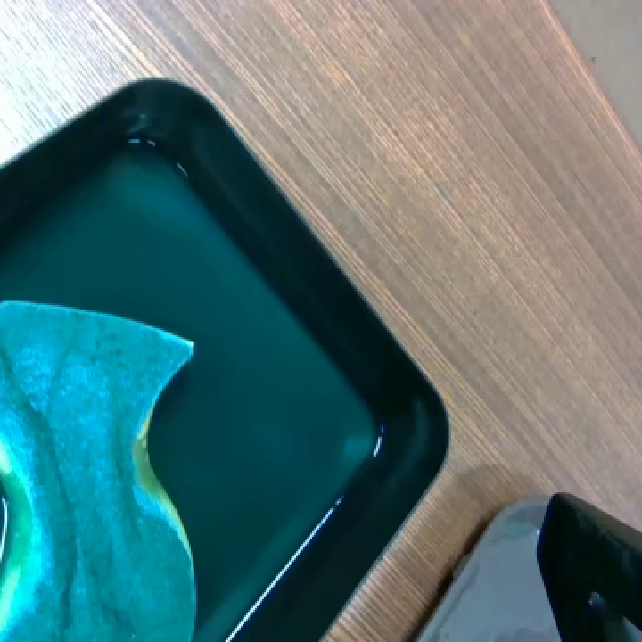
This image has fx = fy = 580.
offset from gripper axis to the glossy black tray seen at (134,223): 4.7 cm to the left, 0.6 cm up.
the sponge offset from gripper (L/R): 5.5 cm to the left.
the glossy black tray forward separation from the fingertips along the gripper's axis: 15.5 cm.
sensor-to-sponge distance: 18.2 cm.
